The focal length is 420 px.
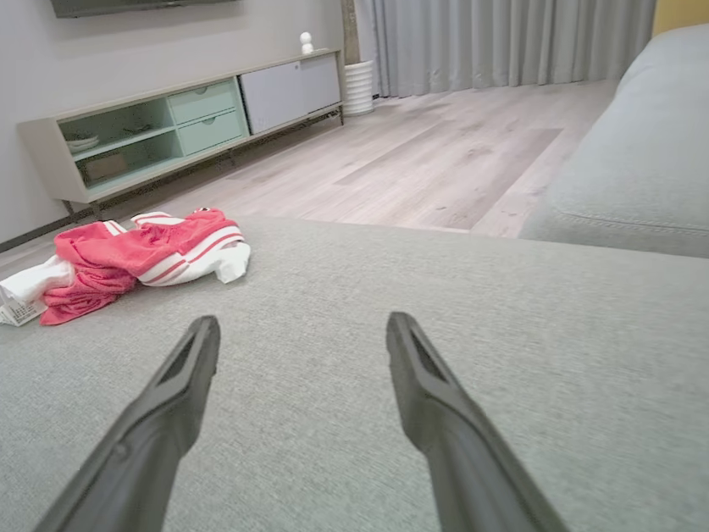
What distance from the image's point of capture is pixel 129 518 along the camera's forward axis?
0.195ft

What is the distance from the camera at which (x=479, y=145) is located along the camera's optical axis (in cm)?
212.0

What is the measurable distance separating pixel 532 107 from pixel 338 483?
2897mm

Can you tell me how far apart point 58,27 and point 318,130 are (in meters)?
1.673

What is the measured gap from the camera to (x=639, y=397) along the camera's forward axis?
8.25 inches

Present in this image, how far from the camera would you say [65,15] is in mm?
1750

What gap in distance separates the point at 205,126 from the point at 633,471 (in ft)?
7.565

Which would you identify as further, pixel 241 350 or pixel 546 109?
pixel 546 109

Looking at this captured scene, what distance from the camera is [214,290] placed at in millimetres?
364

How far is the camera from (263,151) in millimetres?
2765

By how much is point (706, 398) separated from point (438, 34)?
390.3cm

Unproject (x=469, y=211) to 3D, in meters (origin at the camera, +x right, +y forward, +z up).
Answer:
(0.366, 1.428, 0.174)

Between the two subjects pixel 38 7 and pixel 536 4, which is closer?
pixel 38 7

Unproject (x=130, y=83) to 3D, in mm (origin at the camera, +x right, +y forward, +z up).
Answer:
(-1179, 2123, 971)

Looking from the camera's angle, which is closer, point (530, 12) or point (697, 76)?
point (697, 76)

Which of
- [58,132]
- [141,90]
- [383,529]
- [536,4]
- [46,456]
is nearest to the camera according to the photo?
[383,529]

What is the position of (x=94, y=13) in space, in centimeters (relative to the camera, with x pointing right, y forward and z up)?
(-120.6, 184.7, 118.6)

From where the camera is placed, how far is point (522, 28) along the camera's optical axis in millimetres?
3267

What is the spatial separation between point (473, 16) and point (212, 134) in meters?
2.353

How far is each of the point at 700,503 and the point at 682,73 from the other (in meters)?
1.182

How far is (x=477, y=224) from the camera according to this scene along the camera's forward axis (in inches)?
52.56

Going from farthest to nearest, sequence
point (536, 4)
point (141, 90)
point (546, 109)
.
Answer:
1. point (536, 4)
2. point (546, 109)
3. point (141, 90)

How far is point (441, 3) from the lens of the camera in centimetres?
346.5
